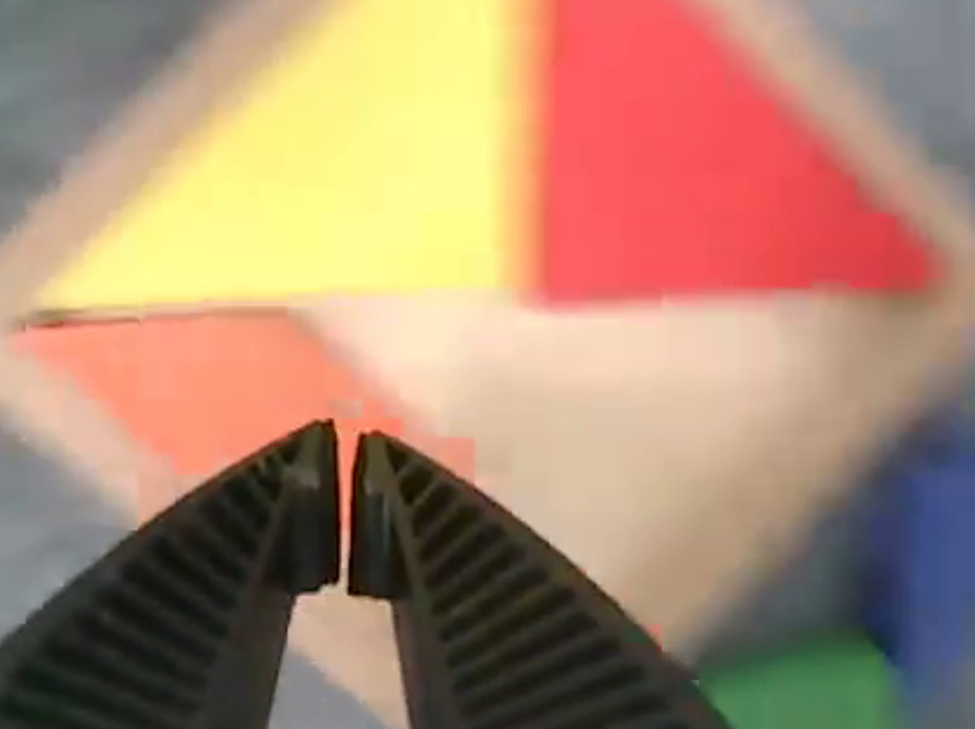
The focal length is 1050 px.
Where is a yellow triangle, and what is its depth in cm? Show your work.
Position in the image: (356, 176)
Opposite edges: (272, 61), (507, 286)
Apparent span = √((507 − 272)² + (286 − 61)²) = 325 px
True span ≈ 4.8 cm
Depth = focal length × true span / apparent span = 1050 × 4.8 / 325 = 15.5 cm
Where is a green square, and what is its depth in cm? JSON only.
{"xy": [817, 706], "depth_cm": 17.2}
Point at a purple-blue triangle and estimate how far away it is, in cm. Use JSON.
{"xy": [973, 503], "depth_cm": 17.2}
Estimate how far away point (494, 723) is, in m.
0.09
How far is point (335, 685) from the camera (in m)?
0.17
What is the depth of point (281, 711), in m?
0.17
